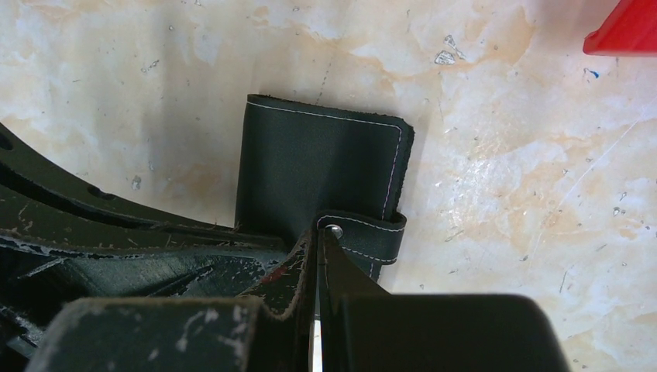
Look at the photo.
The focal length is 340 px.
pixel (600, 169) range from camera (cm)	14.3
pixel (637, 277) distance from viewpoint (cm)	15.3
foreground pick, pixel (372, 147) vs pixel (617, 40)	pixel (617, 40)
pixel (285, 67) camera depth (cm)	15.4
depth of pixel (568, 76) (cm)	13.5
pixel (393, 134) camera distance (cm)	14.5
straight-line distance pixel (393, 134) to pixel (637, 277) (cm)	13.1
